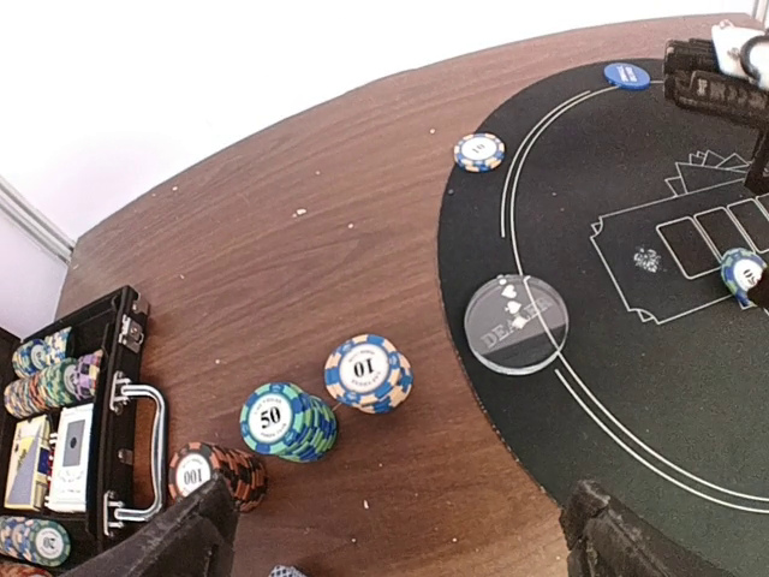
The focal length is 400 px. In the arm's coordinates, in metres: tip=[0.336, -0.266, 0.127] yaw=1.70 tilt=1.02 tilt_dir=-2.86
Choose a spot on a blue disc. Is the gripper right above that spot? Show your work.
Blue disc: at (623, 75)
Spot straight below the gripper: (451, 522)
Offset right in the image ≈ 0.208 m
Offset up in the image ≈ 0.361 m
Image right, in the arm's axes = (cos(yaw), sin(yaw)) = (cos(1.70), sin(1.70)) = (-0.129, 0.992)
Image up, in the arm's axes = (-sin(yaw), cos(yaw)) = (-0.992, -0.129)
Move = offset right × image right + offset up × image up = 0.208 × (-0.129, 0.992) + 0.361 × (-0.992, -0.129) = (-0.385, 0.160) m
Goal = tip + move = (0.336, -0.266) + (-0.385, 0.160) = (-0.049, -0.106) m
Length of the move = √((-0.385)² + 0.160²) = 0.417 m
Lined up (within 0.02 m)? 0.417 ≥ 0.02, so no
